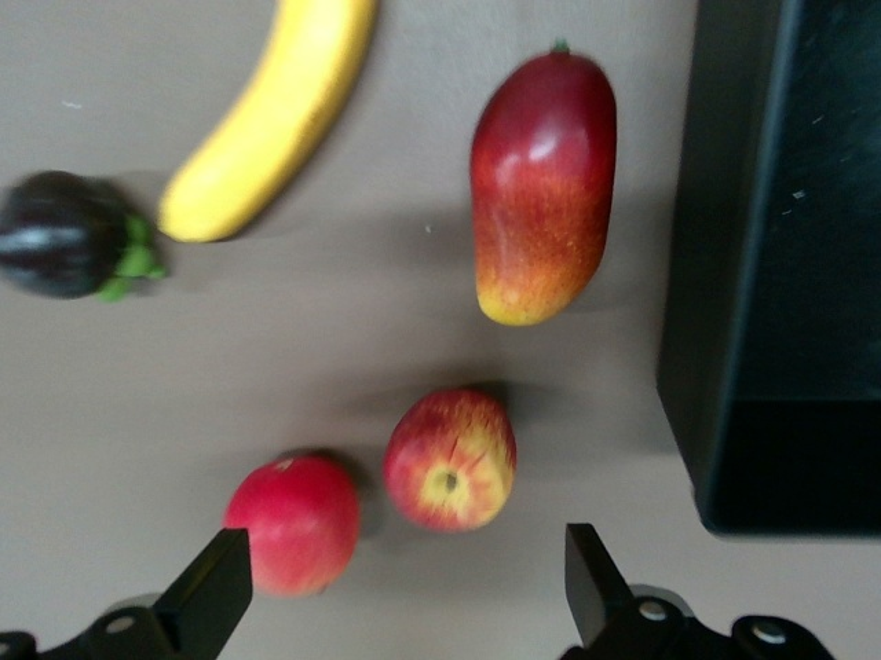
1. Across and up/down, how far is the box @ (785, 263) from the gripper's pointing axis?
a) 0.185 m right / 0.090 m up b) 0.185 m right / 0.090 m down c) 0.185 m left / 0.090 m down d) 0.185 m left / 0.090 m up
a) 0.185 m right / 0.090 m up
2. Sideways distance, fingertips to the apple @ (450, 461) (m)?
0.013 m right.
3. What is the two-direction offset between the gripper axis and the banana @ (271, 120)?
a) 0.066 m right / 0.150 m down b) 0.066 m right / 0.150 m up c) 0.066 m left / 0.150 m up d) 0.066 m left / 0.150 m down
c) 0.066 m left / 0.150 m up
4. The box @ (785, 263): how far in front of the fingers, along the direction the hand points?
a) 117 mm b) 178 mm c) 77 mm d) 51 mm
a) 117 mm
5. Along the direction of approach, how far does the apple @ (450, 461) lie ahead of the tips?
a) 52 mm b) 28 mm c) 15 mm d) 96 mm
d) 96 mm
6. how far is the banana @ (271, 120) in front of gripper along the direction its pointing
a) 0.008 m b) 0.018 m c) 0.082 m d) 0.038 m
c) 0.082 m
